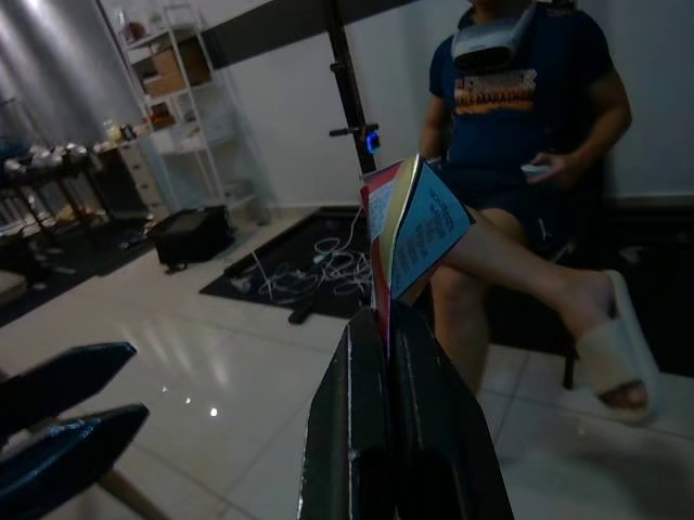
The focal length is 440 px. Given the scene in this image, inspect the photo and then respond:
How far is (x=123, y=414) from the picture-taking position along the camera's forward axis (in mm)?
165

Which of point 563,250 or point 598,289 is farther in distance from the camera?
point 563,250

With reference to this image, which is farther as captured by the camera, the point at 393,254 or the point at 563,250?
the point at 563,250

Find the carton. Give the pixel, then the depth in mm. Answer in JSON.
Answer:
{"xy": [418, 228], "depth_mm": 113}

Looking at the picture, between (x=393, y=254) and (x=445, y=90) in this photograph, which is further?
(x=445, y=90)

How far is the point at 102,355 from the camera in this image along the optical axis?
234 millimetres

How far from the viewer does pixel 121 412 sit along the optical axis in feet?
0.541

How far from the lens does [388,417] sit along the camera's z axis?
0.228 ft

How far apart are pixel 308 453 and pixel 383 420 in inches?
0.50

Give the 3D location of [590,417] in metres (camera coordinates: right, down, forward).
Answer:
(0.558, 0.378, 1.008)

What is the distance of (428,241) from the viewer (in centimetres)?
11.4

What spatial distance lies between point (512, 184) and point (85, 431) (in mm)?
984

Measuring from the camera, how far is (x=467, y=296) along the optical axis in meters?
0.824

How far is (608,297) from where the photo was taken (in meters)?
0.704

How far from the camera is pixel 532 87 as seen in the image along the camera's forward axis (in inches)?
39.84

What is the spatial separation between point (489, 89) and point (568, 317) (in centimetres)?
60.9

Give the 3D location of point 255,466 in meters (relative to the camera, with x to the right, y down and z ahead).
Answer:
(-0.239, 0.550, 1.132)

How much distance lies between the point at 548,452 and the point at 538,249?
1.462 feet
